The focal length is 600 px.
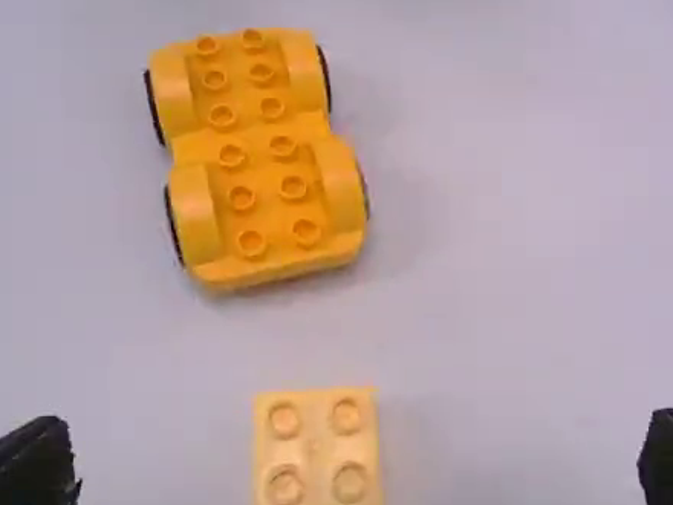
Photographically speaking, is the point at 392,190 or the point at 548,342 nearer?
the point at 548,342

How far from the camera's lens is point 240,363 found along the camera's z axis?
0.597 feet

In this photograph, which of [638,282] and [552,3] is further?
[552,3]

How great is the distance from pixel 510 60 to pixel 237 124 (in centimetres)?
12.0

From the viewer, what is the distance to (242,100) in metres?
0.199

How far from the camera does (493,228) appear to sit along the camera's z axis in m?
0.206

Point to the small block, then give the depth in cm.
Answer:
(321, 481), 14.7 cm

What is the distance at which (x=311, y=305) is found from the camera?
0.627 ft

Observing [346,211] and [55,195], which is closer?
[346,211]

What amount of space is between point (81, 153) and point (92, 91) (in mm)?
29

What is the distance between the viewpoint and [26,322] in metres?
0.185

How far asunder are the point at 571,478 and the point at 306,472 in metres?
0.078

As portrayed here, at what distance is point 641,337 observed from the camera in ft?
0.625

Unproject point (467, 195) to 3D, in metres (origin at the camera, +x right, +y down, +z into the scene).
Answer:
(0.047, -0.021, 0.212)

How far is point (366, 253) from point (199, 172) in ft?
0.198

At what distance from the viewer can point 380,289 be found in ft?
0.637

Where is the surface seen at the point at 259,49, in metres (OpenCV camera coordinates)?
(-0.027, -0.070, 0.205)

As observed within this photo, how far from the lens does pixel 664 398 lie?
0.182 metres
